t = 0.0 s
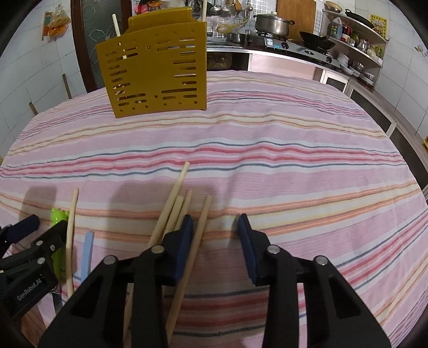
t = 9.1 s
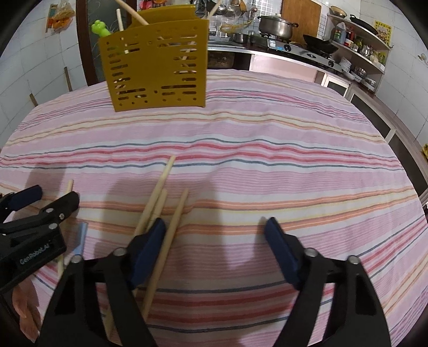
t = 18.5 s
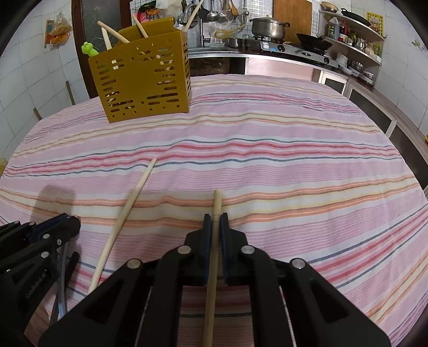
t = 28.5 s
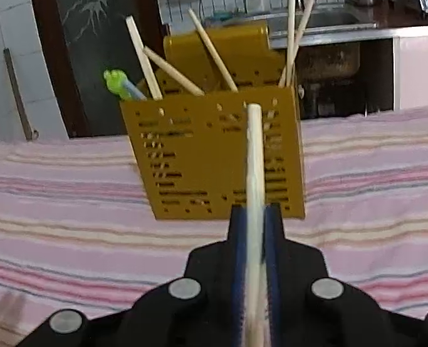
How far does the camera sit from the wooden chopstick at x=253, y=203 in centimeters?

12.4

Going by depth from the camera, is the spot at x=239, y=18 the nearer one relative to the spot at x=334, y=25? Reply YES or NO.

NO

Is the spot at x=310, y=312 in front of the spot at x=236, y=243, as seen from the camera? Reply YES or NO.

YES

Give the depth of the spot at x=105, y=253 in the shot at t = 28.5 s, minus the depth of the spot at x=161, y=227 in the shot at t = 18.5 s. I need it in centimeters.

23.3

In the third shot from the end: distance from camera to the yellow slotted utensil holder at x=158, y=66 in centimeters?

17.6

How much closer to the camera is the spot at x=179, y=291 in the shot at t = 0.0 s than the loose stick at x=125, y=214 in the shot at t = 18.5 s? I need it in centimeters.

4.0

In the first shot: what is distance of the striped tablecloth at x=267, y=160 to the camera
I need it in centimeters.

15.9

